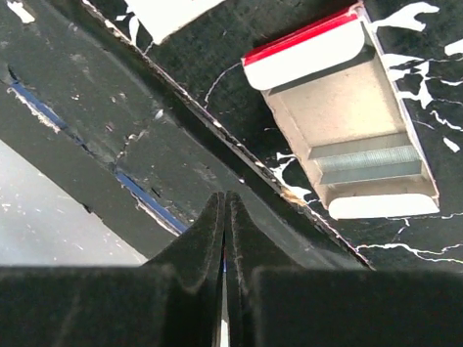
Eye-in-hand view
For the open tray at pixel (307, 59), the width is 4 cm.
